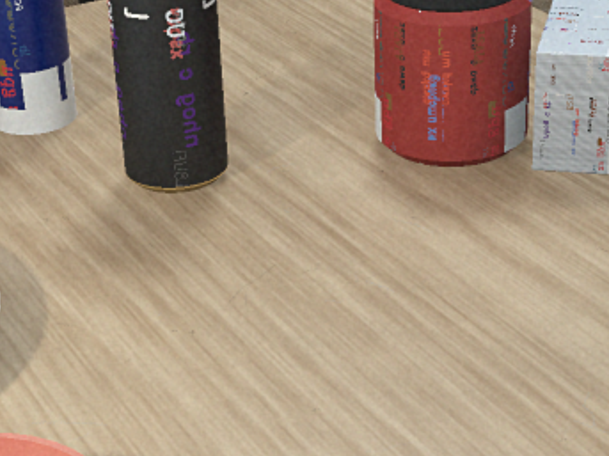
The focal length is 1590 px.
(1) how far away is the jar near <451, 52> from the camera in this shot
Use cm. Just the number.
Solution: 78.0
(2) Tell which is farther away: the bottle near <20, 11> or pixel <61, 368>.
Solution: bottle near <20, 11>
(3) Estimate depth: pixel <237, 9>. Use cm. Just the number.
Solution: 103.5
